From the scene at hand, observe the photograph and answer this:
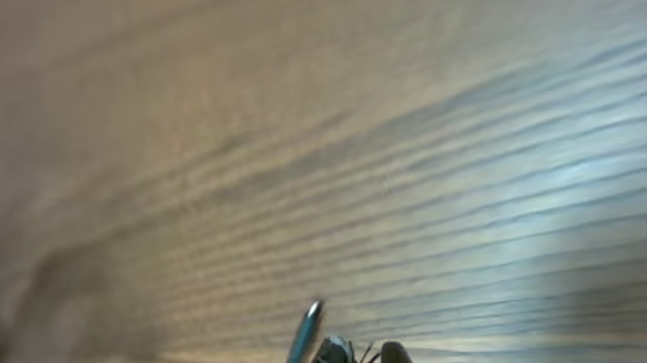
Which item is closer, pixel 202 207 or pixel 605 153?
pixel 605 153

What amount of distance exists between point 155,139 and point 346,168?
0.445ft

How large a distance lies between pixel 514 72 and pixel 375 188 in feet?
0.287

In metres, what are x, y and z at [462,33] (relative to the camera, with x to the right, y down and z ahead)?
(0.067, -0.072, 0.250)

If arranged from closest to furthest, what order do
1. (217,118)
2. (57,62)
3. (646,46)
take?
1. (646,46)
2. (217,118)
3. (57,62)

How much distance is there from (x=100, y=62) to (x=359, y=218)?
220mm

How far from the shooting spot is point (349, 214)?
0.899 ft

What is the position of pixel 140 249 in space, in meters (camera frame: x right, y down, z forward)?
(-0.113, 0.043, 0.343)

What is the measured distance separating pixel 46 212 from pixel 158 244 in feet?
0.352

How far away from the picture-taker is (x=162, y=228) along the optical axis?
1.100ft

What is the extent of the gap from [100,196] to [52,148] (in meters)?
0.060

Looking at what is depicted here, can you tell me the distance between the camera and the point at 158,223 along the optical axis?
1.106 ft

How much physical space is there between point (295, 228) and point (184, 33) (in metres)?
0.145

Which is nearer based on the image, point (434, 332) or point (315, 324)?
point (434, 332)

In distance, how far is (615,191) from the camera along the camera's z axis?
214 mm

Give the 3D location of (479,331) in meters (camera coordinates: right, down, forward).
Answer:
(0.072, 0.069, 0.239)

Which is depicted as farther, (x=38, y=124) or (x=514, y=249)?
(x=38, y=124)

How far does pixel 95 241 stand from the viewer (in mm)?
363

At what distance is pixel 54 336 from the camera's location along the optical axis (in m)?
0.377

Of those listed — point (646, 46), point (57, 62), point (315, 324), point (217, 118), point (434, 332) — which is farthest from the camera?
point (57, 62)

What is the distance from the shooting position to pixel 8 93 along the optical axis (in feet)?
1.370

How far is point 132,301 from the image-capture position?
0.344 metres

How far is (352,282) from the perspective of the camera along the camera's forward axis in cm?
27.1
